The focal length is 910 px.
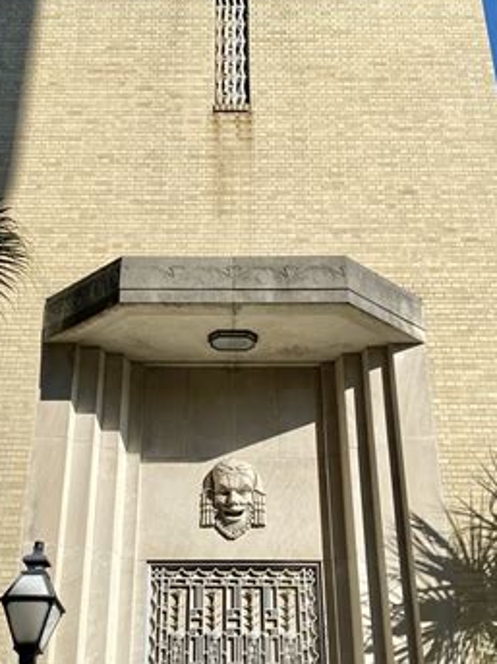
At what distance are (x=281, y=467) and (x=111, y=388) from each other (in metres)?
2.12

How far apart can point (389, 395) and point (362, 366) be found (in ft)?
1.68

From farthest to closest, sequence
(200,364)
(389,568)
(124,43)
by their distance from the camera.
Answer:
(124,43) → (200,364) → (389,568)

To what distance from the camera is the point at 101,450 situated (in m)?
9.81

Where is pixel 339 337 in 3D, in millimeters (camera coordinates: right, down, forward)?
(1010, 70, 10205)

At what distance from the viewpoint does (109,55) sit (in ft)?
41.3

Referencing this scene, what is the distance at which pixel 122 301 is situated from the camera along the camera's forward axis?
9466 millimetres

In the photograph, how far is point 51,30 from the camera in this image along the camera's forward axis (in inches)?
506

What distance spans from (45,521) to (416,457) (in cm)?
389

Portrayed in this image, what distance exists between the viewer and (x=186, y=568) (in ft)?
31.2

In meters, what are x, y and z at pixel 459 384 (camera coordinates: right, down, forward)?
(2.31, 0.58, 10.06)

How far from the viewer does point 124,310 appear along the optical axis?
9570 mm

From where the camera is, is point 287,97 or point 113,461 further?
point 287,97

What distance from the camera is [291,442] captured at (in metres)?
10.2

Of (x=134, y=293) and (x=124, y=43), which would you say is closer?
(x=134, y=293)

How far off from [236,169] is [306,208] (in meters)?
1.05

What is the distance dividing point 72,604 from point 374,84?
25.4ft

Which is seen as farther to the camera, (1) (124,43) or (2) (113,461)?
(1) (124,43)

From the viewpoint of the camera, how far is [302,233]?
11.1 m

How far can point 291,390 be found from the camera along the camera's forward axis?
1056 centimetres

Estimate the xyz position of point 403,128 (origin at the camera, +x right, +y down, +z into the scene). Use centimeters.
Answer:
(198, -260, 1196)

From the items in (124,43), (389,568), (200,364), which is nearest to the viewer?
(389,568)

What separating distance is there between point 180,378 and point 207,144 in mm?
3211
